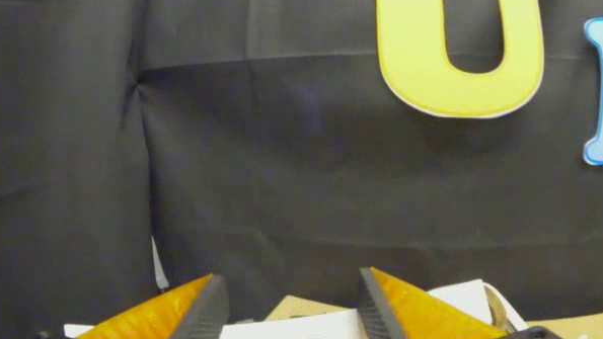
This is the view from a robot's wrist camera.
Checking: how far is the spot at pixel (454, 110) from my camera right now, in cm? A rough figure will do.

49

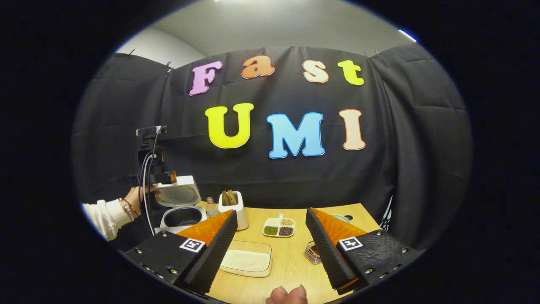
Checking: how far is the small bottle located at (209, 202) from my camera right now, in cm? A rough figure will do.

60

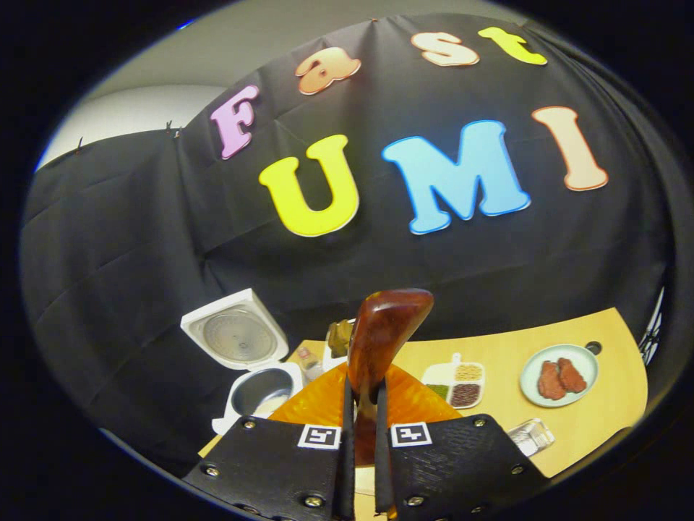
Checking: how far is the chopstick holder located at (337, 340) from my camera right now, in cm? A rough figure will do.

57

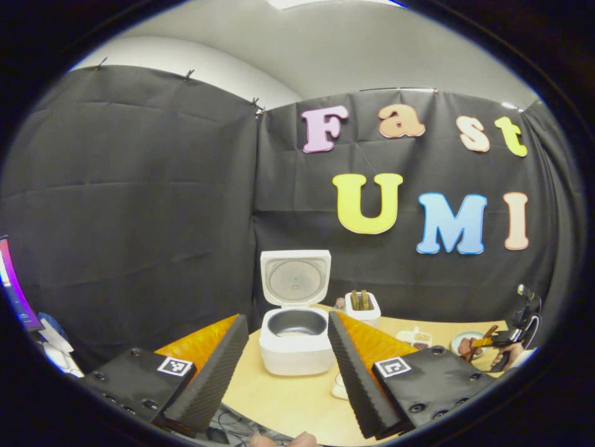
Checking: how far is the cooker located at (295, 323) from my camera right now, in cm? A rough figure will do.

73

